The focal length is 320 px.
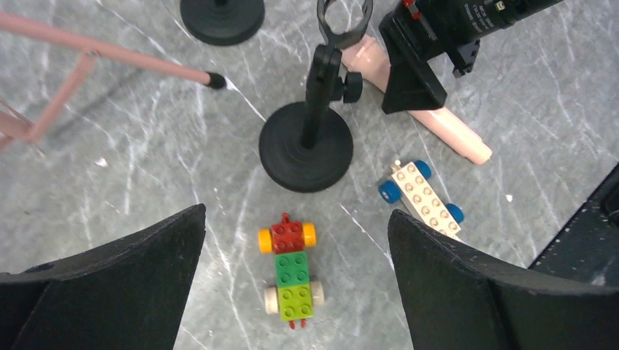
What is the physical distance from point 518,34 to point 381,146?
0.932 ft

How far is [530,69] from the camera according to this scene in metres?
0.449

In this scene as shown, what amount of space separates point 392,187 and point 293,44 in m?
0.230

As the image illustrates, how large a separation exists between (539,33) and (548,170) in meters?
0.213

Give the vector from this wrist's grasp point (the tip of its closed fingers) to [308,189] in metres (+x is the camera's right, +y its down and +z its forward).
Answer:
(0.006, -0.003, 0.222)

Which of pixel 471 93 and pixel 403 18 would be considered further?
pixel 471 93

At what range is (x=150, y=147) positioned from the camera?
0.376 m

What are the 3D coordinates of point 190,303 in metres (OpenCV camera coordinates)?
(-0.129, 0.139, 0.343)

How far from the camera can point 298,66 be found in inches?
16.41

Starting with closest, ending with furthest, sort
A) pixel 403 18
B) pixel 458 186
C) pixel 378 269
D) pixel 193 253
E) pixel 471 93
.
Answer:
pixel 193 253 < pixel 403 18 < pixel 378 269 < pixel 458 186 < pixel 471 93

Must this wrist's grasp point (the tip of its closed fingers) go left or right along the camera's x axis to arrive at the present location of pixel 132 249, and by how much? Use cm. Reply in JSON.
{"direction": "left", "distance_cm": 4.6}

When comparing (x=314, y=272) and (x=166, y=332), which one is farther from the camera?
(x=314, y=272)

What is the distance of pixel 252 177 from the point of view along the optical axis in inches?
14.93

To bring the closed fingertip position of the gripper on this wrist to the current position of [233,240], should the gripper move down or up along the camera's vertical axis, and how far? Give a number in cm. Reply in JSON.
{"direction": "down", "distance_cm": 5.6}

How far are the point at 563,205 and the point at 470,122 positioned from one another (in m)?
0.161

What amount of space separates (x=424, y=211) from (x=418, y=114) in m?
0.122

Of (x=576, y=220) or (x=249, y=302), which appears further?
(x=576, y=220)

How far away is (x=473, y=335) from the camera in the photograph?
0.074 m

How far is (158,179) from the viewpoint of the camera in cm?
36.9

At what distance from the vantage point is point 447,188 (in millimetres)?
398

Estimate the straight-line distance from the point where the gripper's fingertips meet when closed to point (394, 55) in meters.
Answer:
0.216

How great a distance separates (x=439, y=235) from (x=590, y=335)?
0.062 metres

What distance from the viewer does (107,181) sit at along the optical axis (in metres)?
0.363

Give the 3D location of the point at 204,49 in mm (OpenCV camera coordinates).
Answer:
(-137, -167, 410)

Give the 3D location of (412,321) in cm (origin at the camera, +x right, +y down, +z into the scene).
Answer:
(3.8, 5.3, 11.6)

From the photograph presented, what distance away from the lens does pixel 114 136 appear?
375 mm

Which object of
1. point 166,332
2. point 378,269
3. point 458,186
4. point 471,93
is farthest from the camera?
point 471,93
